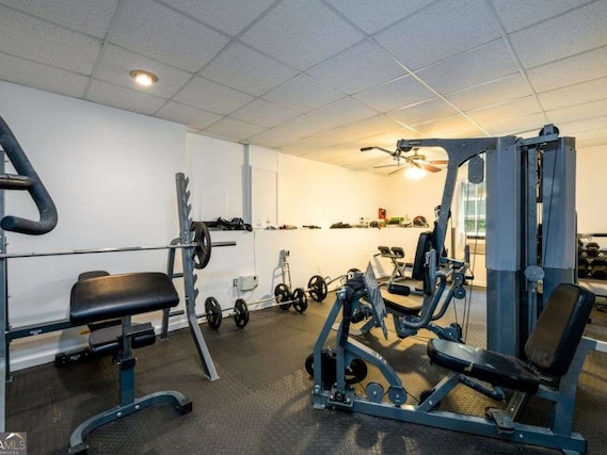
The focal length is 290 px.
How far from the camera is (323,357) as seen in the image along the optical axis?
7.20 feet

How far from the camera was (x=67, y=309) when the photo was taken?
275cm

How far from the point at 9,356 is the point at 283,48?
3.27 meters

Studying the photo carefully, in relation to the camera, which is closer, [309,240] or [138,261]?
[138,261]

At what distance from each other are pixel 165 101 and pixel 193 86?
49 cm

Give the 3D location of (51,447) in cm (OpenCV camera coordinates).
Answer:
(-148, 129, 168)

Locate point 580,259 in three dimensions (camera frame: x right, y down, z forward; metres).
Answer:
(4.13, 0.48, 4.38)

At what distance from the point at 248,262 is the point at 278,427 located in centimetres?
266

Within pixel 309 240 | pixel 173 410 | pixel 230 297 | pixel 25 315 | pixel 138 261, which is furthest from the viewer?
pixel 309 240

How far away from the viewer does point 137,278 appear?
1975mm

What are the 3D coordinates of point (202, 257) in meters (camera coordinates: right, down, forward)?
(-0.90, 0.26, 2.56)

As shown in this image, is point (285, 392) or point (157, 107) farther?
point (157, 107)

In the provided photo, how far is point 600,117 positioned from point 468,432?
3905mm

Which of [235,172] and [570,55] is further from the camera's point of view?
[235,172]

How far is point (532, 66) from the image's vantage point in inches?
92.3

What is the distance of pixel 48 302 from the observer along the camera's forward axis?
268 cm

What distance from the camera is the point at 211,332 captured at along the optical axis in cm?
345

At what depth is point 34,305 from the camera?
2.61 metres

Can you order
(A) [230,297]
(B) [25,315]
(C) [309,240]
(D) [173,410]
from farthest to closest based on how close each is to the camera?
(C) [309,240], (A) [230,297], (B) [25,315], (D) [173,410]

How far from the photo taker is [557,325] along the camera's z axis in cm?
156

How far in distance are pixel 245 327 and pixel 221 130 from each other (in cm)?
258

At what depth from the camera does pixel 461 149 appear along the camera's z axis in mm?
2391

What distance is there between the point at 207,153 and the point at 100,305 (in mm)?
2788
